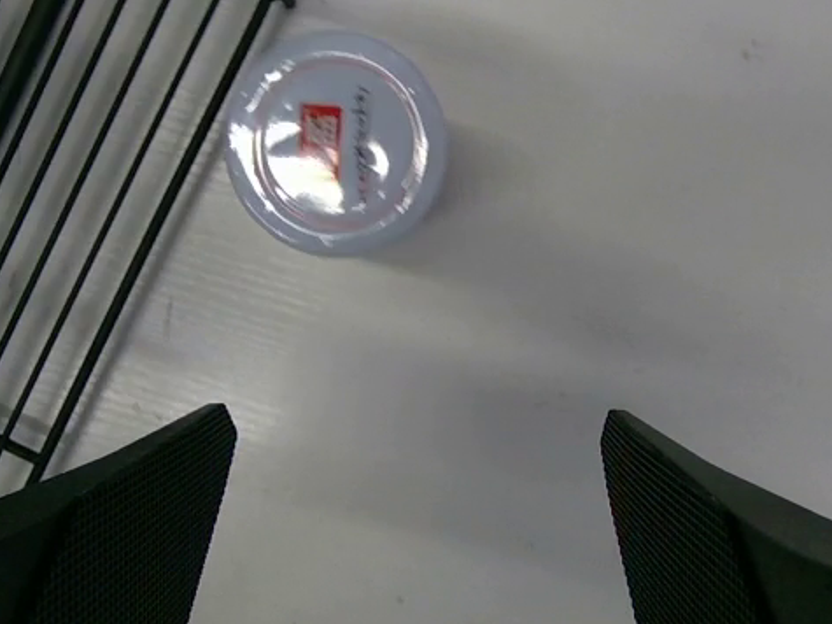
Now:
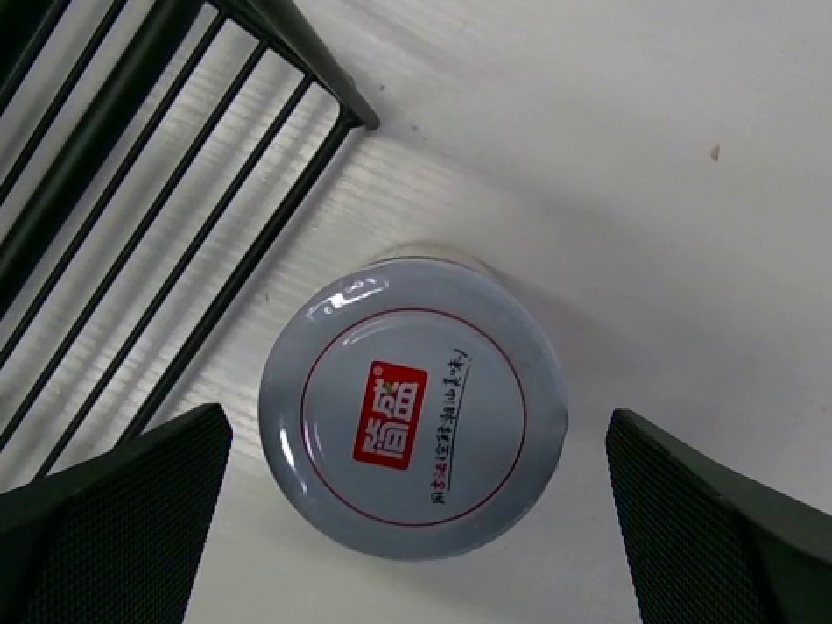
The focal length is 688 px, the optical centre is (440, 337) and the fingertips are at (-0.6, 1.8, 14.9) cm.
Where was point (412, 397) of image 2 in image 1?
[333, 127]
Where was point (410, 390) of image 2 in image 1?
[331, 122]
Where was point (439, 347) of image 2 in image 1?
[345, 85]
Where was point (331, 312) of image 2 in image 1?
[264, 93]
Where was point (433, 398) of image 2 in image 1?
[348, 127]
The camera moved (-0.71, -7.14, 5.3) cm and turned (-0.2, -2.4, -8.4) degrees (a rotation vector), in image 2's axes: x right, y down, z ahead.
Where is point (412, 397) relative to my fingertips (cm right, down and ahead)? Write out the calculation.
Match in image 1: (333, 127)
Lens distortion: small
With the camera's turn undone = (333, 127) rotated by (0.2, 2.4, 8.4) degrees = (394, 114)
Parallax in y = 114 − 397 = -283 px
Pixels from centre = 114 − 337 = -223 px
Depth = (focal length × move down − pixels from centre × move ahead) ÷ parallax = (688 × (-7.14) − (-223) × 5.3) ÷ (-283) = (-4912.32 − (-1181.9)) ÷ (-283) = -3730.42 ÷ (-283) = 13.2 cm
Right of the camera = (x − centre x) × depth ÷ focal length = (412 − 440) × 13.2 ÷ 688 = -0.5 cm
Down from the camera = (y − centre y) × depth ÷ focal length = (397 − 337) × 13.2 ÷ 688 = 1.2 cm
Offset = (right, down, depth) − fingertips = (-0.5, 1.2, 13.2) − (-0.6, 1.8, 14.9) = (0.1, -0.6, -1.7) cm
Would closing now pinch that exact spot? maybe
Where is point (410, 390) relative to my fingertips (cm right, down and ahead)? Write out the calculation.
Match in image 1: (331, 122)
Lens distortion: small
With the camera's turn undone = (331, 122) rotated by (0.2, 2.4, 8.4) degrees = (393, 109)
Parallax in y = 109 − 390 = -281 px
Pixels from centre = 109 − 337 = -228 px
Depth = (focal length × move down − pixels from centre × move ahead) ÷ parallax = (688 × (-7.14) − (-228) × 5.3) ÷ (-281) = (-4912.32 − (-1208.4)) ÷ (-281) = -3703.92 ÷ (-281) = 13.2 cm
Right of the camera = (x − centre x) × depth ÷ focal length = (410 − 440) × 13.2 ÷ 688 = -0.6 cm
Down from the camera = (y − centre y) × depth ÷ focal length = (390 − 337) × 13.2 ÷ 688 = 1.0 cm
Offset = (right, down, depth) − fingertips = (-0.6, 1.0, 13.2) − (-0.6, 1.8, 14.9) = (0.0, -0.8, -1.7) cm
Would closing now pinch that exact spot? no
